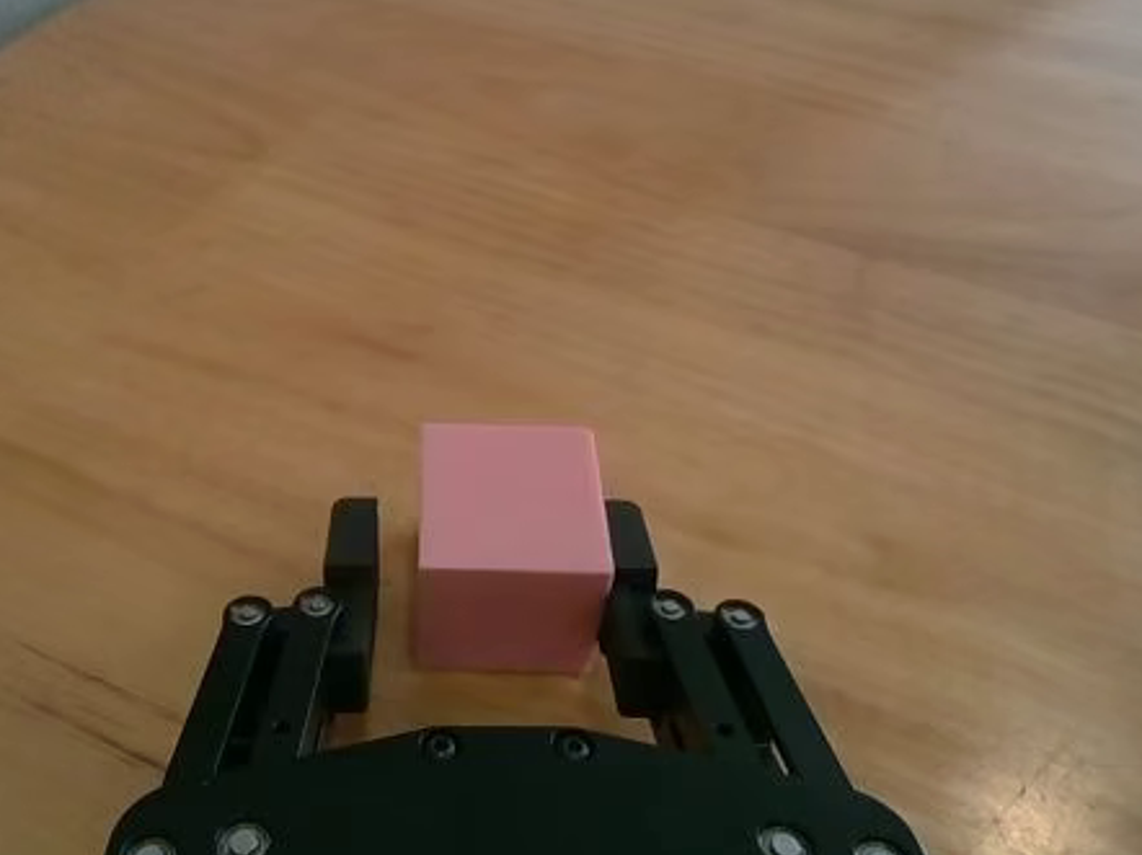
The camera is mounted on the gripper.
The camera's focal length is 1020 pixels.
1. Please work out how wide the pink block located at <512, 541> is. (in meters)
0.029m
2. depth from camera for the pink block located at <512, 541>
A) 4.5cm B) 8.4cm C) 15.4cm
C
